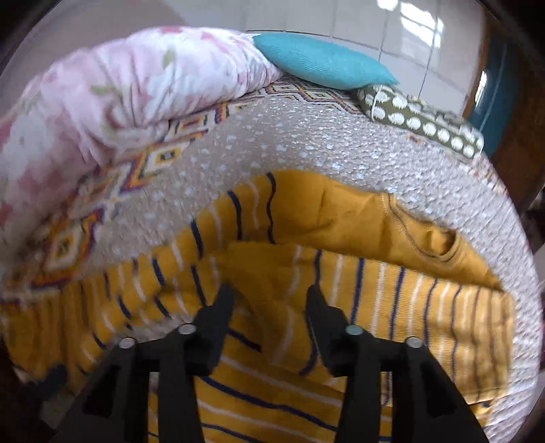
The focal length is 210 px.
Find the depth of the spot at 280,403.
The spot at 280,403 appears at a camera distance of 113 mm.

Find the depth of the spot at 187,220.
The spot at 187,220 appears at a camera distance of 225 mm.

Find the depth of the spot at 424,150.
The spot at 424,150 appears at a camera distance of 369 mm.

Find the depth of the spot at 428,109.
The spot at 428,109 appears at a camera distance of 395 mm.

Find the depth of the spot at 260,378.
The spot at 260,378 appears at a camera distance of 121 mm.

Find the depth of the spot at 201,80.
The spot at 201,80 appears at a camera distance of 323 mm.

